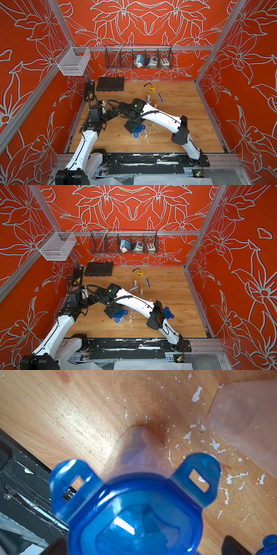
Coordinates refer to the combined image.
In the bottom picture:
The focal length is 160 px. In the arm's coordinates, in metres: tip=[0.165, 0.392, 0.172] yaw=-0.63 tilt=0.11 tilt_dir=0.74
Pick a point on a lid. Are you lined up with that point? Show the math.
Lid: pixel (134, 525)
Spot straight below the gripper: (146, 540)
Error right in the picture ≈ -0.007 m
Error up in the picture ≈ 0.011 m
Picture right, in the arm's axes = (cos(yaw), sin(yaw)) = (cos(-0.63), sin(-0.63)) = (0.808, -0.589)
Picture up, in the arm's axes = (-sin(yaw), cos(yaw)) = (0.589, 0.808)
Move = error right × picture right + error up × picture up = -0.007 × (0.808, -0.589) + 0.011 × (0.589, 0.808) = (0.001, 0.013) m
Target = tip + move = (0.165, 0.392) + (0.001, 0.013) = (0.166, 0.405) m
Length of the move = √(0.001² + 0.013²) = 0.013 m
Lined up (within 0.02 m)? 0.013 < 0.02, so yes
